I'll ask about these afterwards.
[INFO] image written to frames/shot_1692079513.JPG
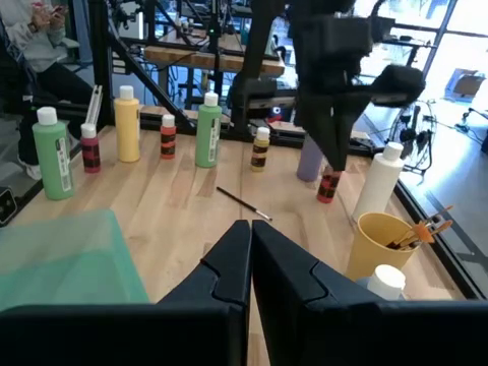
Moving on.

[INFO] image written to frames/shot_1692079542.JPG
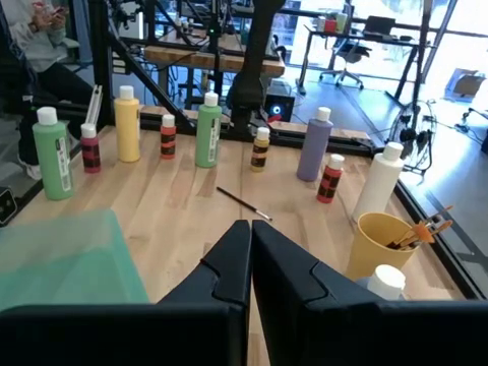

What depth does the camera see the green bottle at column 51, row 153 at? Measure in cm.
It's 53.1 centimeters away.
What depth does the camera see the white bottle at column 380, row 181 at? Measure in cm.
Close to 58.8 centimeters.
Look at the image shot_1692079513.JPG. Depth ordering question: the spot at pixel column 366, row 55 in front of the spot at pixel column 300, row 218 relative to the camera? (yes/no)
yes
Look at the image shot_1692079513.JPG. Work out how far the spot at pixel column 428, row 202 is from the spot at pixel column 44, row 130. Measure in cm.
248.9 centimeters or so.
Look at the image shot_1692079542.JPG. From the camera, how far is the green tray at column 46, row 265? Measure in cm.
44.8 centimeters or so.
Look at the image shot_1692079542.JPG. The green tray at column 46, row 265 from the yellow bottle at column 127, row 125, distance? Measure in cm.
That's roughly 32.9 centimeters.
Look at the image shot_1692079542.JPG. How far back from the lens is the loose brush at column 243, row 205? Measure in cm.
The camera is 64.4 centimeters from the loose brush at column 243, row 205.
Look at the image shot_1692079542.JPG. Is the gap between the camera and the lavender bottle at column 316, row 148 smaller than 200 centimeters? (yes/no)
yes
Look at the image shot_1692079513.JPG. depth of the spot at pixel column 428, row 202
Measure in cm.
Approximately 239.2 centimeters.
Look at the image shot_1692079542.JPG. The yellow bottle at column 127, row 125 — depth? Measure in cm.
67.4 centimeters.
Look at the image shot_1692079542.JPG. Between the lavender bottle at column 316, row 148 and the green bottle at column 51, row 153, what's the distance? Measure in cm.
They're about 51.0 centimeters apart.
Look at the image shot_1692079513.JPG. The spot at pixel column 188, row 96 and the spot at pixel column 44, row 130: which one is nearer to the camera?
The spot at pixel column 44, row 130.
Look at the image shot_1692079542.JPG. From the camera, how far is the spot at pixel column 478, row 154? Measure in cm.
The spot at pixel column 478, row 154 sits about 328.2 centimeters away.
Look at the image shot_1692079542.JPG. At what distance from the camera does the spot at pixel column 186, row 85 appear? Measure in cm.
About 307.6 centimeters from the camera.
